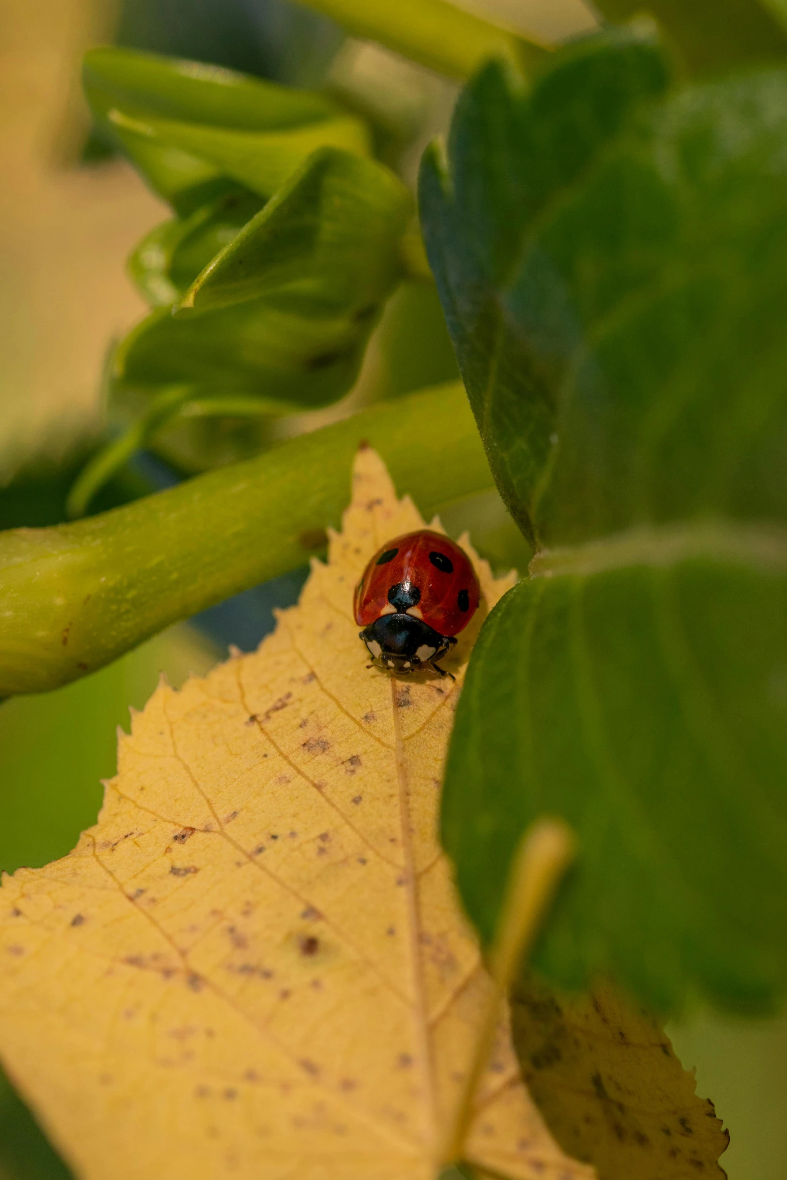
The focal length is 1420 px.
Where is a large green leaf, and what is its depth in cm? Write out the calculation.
Location: (500, 220)
Endpoints: (515, 517), (578, 42)
Apparent size = √((578 - 515)² + (517 - 42)²) = 479 px
Actual size ≈ 1.8 cm
Depth = focal length · actual size / apparent size = 1420 · 1.8 / 479 = 5.3 cm
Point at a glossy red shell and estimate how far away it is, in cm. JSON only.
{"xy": [425, 575], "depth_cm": 7.5}
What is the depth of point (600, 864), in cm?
4.9
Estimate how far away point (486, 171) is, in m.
0.052
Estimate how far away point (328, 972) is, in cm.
5.9
